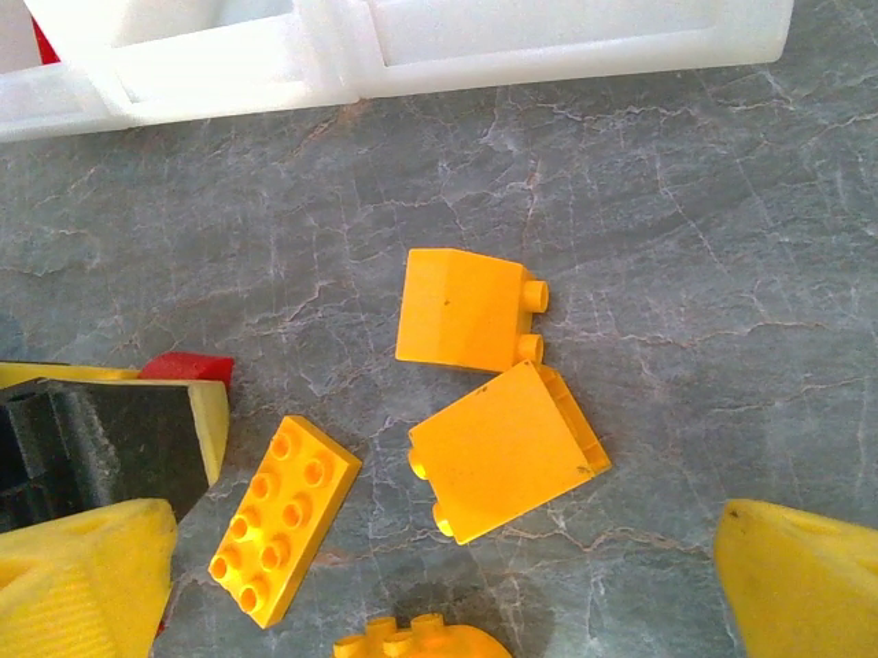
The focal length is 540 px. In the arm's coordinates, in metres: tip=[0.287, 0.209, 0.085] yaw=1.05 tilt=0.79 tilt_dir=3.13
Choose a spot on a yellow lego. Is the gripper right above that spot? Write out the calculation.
Yellow lego: at (306, 473)
Going straight down, the gripper lands at: (517, 503)
Gap right in the picture ≈ -0.078 m
Gap up in the picture ≈ 0.004 m
Picture right, in the arm's axes = (cos(yaw), sin(yaw)) = (cos(1.05), sin(1.05)) = (0.498, 0.867)
Picture up, in the arm's axes = (-sin(yaw), cos(yaw)) = (-0.867, 0.498)
Move = gap right × picture right + gap up × picture up = -0.078 × (0.498, 0.867) + 0.004 × (-0.867, 0.498) = (-0.042, -0.066) m
New position = tip + move = (0.287, 0.209) + (-0.042, -0.066) = (0.245, 0.143) m
Distance to move = √((-0.042)² + (-0.066)²) = 0.078 m
Lined up (within 0.02 m)? 0.078 ≥ 0.02, so no
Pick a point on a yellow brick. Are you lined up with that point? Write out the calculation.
Yellow brick: at (513, 444)
Going straight down, the gripper lands at: (517, 503)
Gap right in the picture ≈ -0.001 m
Gap up in the picture ≈ 0.013 m
Picture right, in the arm's axes = (cos(yaw), sin(yaw)) = (cos(1.05), sin(1.05)) = (0.498, 0.867)
Picture up, in the arm's axes = (-sin(yaw), cos(yaw)) = (-0.867, 0.498)
Move = gap right × picture right + gap up × picture up = -0.001 × (0.498, 0.867) + 0.013 × (-0.867, 0.498) = (-0.012, 0.006) m
New position = tip + move = (0.287, 0.209) + (-0.012, 0.006) = (0.275, 0.215) m
Distance to move = √((-0.012)² + 0.006²) = 0.013 m
Lined up (within 0.02 m)? 0.013 < 0.02, so yes
